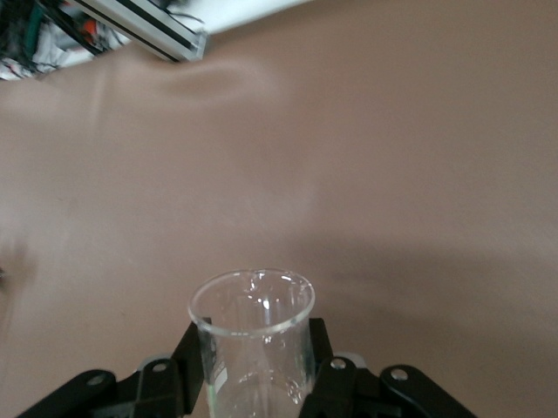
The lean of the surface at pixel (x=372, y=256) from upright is 90°.
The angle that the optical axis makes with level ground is 55°.
